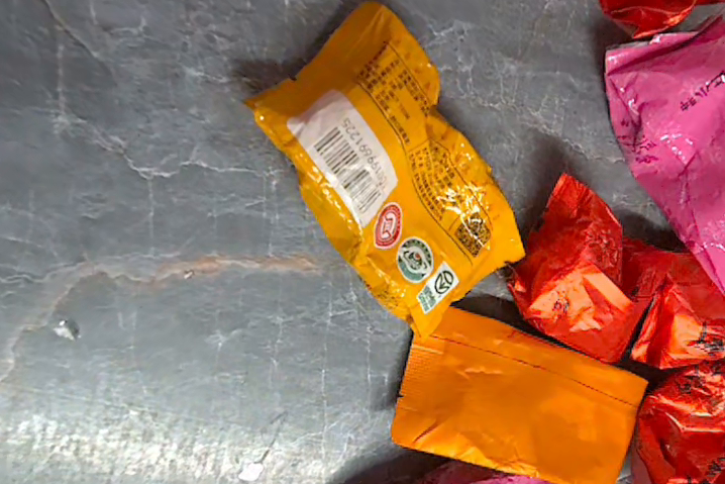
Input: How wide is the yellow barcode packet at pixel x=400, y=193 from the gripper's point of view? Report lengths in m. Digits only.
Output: 0.056
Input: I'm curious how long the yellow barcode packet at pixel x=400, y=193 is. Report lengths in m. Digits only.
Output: 0.092
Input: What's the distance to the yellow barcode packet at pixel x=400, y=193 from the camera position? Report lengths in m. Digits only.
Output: 0.227
